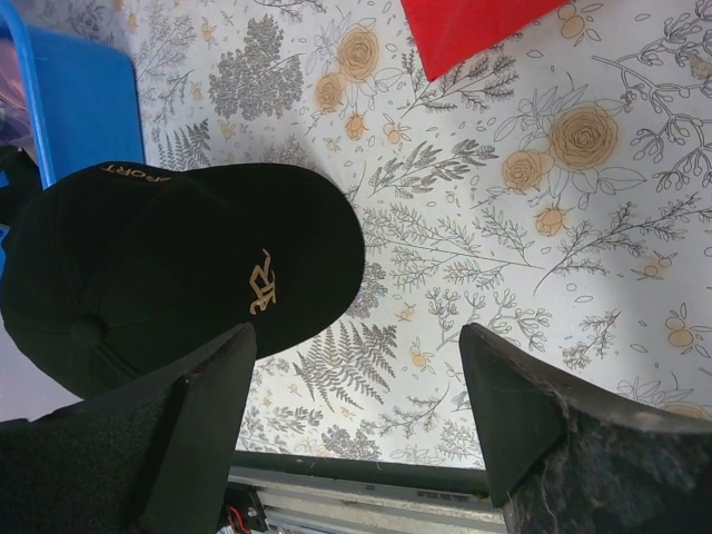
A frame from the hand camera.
(1) I'd like to know which is nearer the camera: the black hat at <167, 267> or the gold emblem at <260, 282>.
1) the black hat
2) the gold emblem
Solution: 1) the black hat
(2) Looking at this photo, what's the depth of point <407, 294>?
1) 77 centimeters
2) 38 centimeters
Solution: 2) 38 centimeters
(3) Measured from the camera, is point <289, 16> farther than point <25, 125>?
1) Yes
2) No
Solution: 2) No
(4) Tell me the distance from the camera to point <500, 164>.
1) 31 centimeters
2) 69 centimeters
3) 46 centimeters
Solution: 1) 31 centimeters
(5) Estimate the distance from the camera to point <300, 454>.
1) 54 centimeters
2) 28 centimeters
Solution: 1) 54 centimeters
(6) which of point <669, 22> and point <290, 183> does the camera see from farther away
1) point <290, 183>
2) point <669, 22>
Solution: 1) point <290, 183>
